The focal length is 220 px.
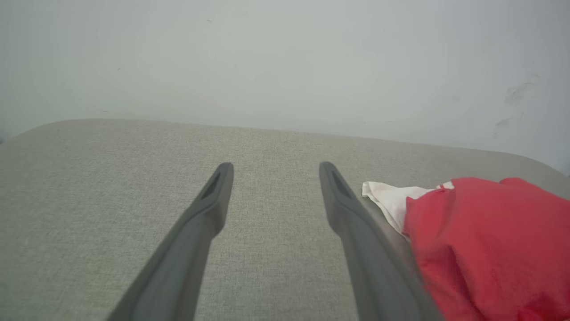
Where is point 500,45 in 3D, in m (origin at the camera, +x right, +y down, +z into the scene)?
(0.545, -0.270, 0.507)

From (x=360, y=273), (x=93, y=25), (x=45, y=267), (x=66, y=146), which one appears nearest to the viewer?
(x=360, y=273)

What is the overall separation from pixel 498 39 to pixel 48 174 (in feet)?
2.95

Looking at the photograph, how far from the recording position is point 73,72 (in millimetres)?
479

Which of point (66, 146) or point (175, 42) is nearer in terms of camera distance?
point (66, 146)

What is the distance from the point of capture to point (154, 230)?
200 millimetres

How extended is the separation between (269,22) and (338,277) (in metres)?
0.47

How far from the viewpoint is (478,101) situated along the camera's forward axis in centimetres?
58.7

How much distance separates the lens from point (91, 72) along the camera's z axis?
48.2cm

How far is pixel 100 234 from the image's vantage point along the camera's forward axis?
0.624ft

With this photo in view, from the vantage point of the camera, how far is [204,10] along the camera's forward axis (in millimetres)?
436

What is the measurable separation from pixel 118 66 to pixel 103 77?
0.161ft

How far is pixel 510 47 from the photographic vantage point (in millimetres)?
511

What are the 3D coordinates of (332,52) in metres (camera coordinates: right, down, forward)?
(0.114, -0.231, 0.496)

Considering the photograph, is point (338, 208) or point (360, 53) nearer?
point (338, 208)

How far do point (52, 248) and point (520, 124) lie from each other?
3.478ft

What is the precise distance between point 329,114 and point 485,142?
533 millimetres

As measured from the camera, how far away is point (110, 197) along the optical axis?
8.88 inches

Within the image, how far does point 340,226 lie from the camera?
0.08 metres

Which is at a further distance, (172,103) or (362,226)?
(172,103)

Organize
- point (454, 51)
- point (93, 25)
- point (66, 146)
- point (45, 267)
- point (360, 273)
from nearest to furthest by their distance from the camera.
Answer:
point (360, 273) → point (45, 267) → point (66, 146) → point (93, 25) → point (454, 51)

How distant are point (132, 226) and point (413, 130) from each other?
686 mm

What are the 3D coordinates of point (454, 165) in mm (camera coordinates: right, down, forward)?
(308, 22, 379)
